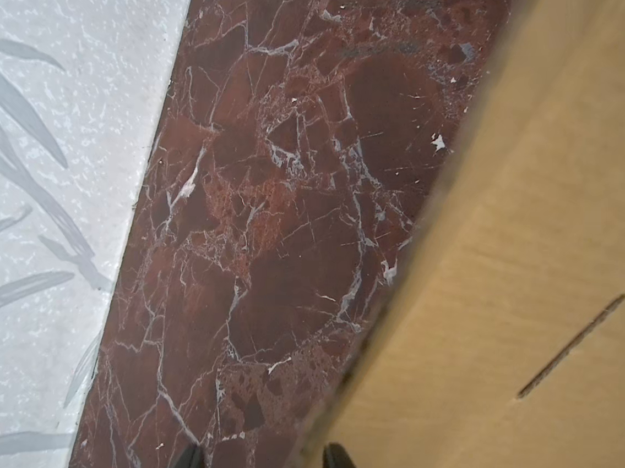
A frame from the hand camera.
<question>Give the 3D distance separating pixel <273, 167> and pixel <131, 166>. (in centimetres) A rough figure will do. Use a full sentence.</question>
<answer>The vector from pixel <273, 167> to pixel <131, 166> has a length of 27 cm.</answer>
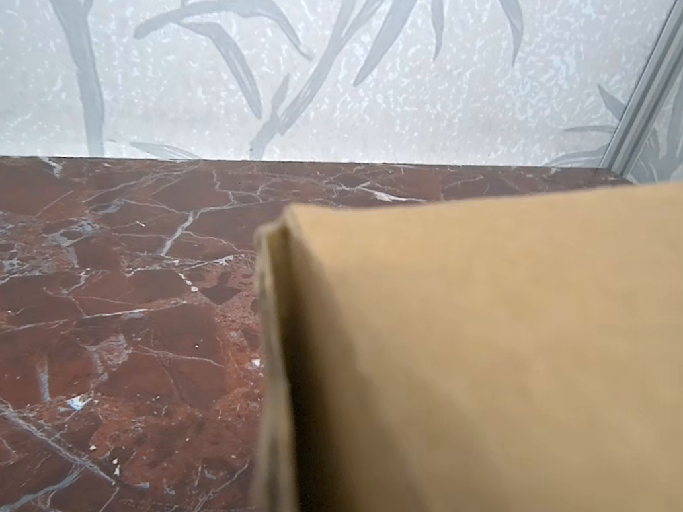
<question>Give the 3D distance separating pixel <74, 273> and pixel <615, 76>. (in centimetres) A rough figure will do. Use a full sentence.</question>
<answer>The vector from pixel <74, 273> to pixel <615, 76> has a length of 80 cm.</answer>
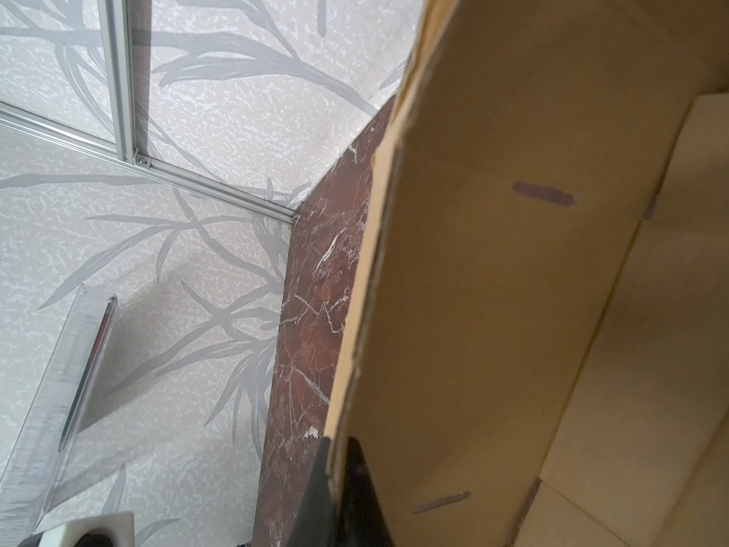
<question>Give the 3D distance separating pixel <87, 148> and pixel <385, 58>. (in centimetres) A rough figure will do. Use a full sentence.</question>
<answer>The vector from pixel <87, 148> to pixel <385, 58> has a length of 64 cm.</answer>
